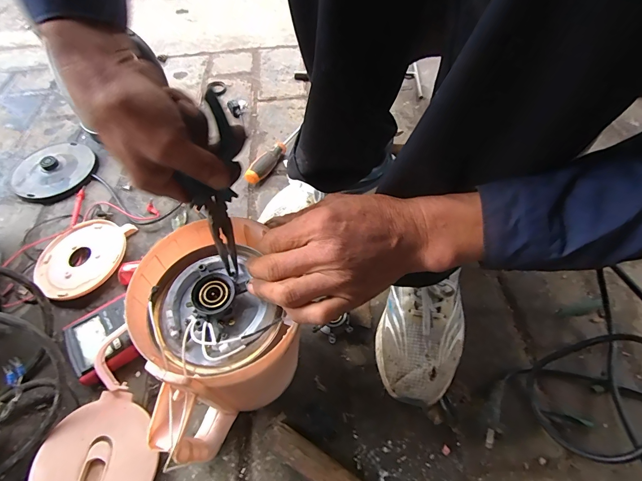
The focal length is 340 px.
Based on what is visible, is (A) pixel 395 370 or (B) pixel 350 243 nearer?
(B) pixel 350 243

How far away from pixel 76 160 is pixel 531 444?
874 millimetres

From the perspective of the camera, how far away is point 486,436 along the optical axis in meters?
0.404

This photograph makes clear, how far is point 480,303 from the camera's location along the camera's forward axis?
0.524m

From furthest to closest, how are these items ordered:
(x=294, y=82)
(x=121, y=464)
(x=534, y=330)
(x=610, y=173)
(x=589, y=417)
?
1. (x=294, y=82)
2. (x=534, y=330)
3. (x=589, y=417)
4. (x=121, y=464)
5. (x=610, y=173)

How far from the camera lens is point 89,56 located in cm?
19.8

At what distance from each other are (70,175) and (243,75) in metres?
0.469

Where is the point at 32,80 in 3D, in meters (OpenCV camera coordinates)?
(-0.767, -0.425, 0.852)

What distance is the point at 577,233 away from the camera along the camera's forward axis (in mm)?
251

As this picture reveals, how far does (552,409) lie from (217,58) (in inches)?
39.89

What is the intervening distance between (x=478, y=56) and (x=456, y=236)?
0.129 meters

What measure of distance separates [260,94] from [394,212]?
0.665 m

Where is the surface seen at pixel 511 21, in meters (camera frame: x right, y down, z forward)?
(0.092, -0.107, 0.168)

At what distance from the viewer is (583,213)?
0.810 ft

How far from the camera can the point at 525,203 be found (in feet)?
0.825

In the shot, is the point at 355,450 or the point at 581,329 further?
the point at 581,329

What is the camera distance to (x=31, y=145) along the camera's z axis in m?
0.710

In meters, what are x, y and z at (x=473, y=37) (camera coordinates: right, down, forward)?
(0.080, -0.107, 0.181)

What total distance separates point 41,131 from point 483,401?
100.2 centimetres

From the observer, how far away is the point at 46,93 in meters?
0.812

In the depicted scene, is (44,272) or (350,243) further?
(44,272)

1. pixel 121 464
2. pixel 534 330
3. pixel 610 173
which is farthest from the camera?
pixel 534 330

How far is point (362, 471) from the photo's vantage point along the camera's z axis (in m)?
0.399
